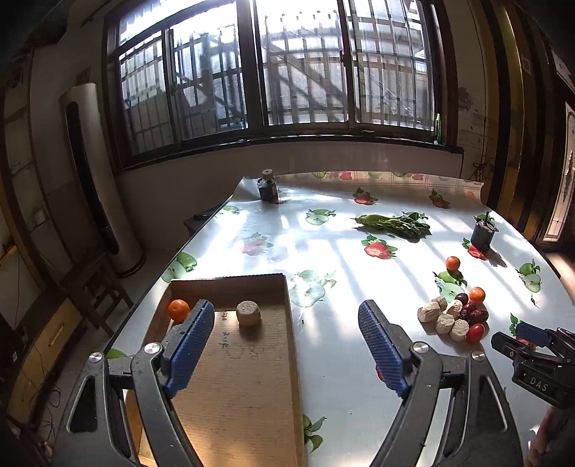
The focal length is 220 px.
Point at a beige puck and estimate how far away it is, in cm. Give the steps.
Location: (248, 313)
Endpoints: (247, 300), (250, 327)
Span in the image = √((250 − 247)² + (327 − 300)²) = 27 px
Physical span ≈ 3.8 cm
Depth = focal length × physical span ÷ span in the image = 220 × 3.8 ÷ 27 = 31.0 cm
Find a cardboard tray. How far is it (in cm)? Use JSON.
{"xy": [288, 316], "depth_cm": 29.9}
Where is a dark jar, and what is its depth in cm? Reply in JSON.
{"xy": [268, 189], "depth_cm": 65.0}
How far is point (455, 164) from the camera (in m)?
1.05
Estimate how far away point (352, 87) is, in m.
1.05
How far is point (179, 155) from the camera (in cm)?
132.1
